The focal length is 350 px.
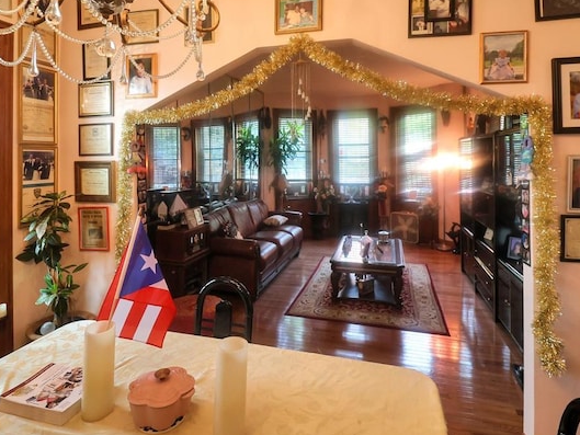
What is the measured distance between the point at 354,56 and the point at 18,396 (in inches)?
195

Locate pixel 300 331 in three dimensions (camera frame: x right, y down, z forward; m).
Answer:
(0.10, 1.10, 3.42)

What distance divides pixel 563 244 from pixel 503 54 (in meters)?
1.13

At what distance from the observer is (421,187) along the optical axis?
715 centimetres

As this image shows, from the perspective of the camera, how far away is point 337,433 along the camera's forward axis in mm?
1059

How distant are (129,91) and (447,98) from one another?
2.26 metres

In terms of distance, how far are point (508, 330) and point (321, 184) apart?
16.2 ft

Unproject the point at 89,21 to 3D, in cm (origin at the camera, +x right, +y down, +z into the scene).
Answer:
(-158, -154, 269)

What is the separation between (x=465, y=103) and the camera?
2.10 metres

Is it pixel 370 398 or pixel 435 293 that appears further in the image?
pixel 435 293

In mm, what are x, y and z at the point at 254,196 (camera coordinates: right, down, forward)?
(-675, -402, 6690)

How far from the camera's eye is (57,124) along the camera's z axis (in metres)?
2.79

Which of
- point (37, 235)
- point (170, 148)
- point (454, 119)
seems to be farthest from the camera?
point (454, 119)

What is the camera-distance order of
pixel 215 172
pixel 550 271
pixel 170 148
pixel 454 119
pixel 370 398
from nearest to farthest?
pixel 370 398
pixel 550 271
pixel 170 148
pixel 215 172
pixel 454 119

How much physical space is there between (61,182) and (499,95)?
10.6 feet

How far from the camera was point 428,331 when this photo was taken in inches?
135

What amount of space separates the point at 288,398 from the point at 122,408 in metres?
0.54

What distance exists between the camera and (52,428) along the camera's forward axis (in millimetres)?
1033

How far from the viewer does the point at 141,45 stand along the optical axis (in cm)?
261

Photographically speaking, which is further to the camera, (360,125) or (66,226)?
(360,125)

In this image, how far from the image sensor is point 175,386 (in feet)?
3.52

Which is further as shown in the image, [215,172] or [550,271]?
[215,172]

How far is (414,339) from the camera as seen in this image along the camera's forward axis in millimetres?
3283
